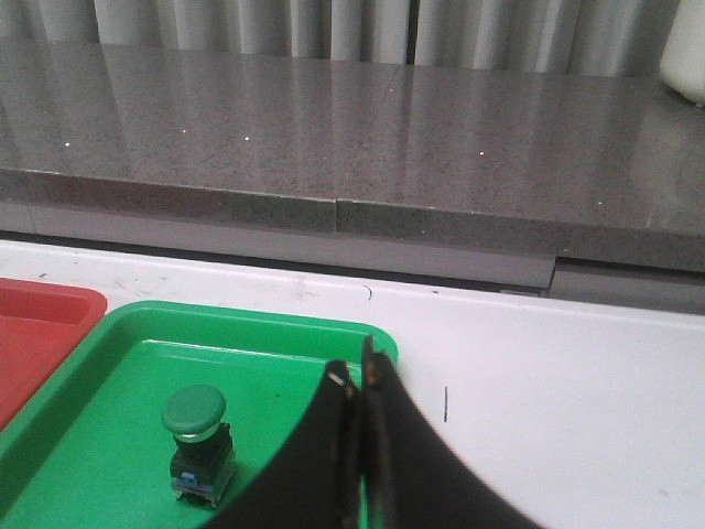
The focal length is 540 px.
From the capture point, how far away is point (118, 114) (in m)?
0.758

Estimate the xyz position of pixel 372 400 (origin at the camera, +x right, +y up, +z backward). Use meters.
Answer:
(0.004, -0.025, -0.093)

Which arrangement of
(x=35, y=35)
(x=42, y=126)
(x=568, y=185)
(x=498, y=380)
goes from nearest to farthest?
1. (x=498, y=380)
2. (x=568, y=185)
3. (x=42, y=126)
4. (x=35, y=35)

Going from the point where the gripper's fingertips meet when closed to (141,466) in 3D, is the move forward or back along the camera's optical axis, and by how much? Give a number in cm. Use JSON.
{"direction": "forward", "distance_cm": 26.7}

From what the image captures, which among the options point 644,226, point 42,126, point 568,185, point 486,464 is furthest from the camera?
point 42,126

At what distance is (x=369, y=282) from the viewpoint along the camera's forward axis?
590 mm

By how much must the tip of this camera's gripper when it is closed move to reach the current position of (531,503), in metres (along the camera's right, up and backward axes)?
(0.120, -0.138, -0.253)

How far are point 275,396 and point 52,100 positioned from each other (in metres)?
0.613

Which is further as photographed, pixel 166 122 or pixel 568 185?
pixel 166 122

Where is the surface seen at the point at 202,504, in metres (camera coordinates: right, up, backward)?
(-0.096, -0.165, -0.358)

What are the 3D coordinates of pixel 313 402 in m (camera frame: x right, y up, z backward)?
(-0.006, -0.026, -0.093)

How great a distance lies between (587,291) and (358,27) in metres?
0.771

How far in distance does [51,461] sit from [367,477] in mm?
373

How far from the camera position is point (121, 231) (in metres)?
0.625

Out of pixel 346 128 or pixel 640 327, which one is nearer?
pixel 640 327

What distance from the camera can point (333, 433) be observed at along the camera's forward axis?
8.3cm

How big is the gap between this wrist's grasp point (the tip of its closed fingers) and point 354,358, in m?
0.364

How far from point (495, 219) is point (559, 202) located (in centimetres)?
8.0

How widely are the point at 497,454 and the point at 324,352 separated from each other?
0.535 feet

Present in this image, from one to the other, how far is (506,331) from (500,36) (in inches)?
29.21

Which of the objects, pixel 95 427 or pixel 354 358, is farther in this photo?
pixel 354 358

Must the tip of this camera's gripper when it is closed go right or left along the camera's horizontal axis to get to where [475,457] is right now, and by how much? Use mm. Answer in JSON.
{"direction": "right", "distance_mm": 89}

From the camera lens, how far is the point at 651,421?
1.416 feet

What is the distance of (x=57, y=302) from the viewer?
0.509 m

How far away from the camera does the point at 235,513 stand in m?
0.064

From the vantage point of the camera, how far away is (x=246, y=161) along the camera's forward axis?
62.9cm

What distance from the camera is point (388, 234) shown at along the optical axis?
1.832 feet
